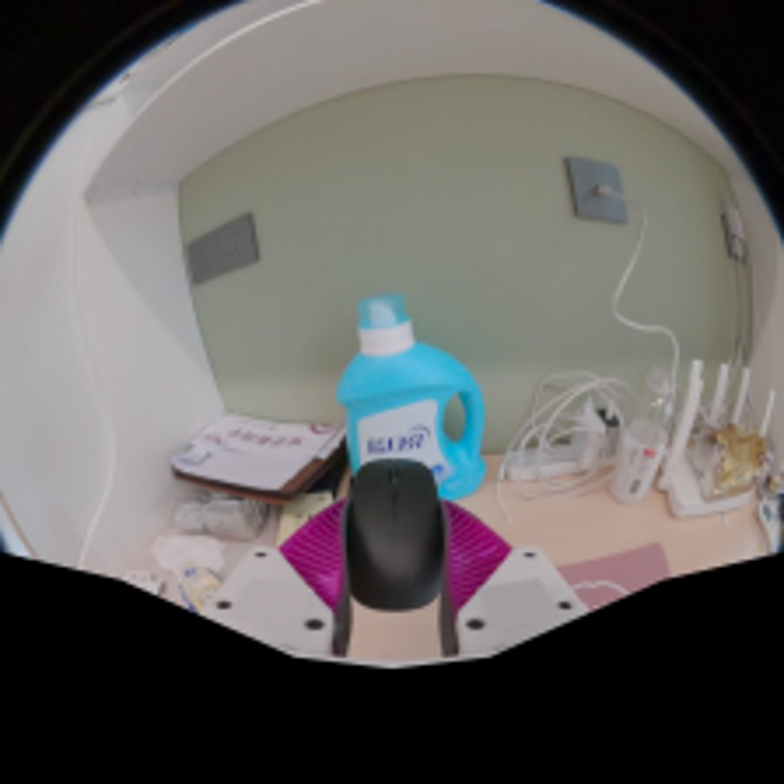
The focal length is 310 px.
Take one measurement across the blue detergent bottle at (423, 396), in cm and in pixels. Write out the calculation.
True size ≈ 16.7 cm
Opposite edges: (341, 400), (481, 394)
Size in the image = √((481 − 341)² + (400 − 394)²) = 140 px
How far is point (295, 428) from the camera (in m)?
0.530
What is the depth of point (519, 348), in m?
0.400
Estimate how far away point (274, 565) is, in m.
0.088
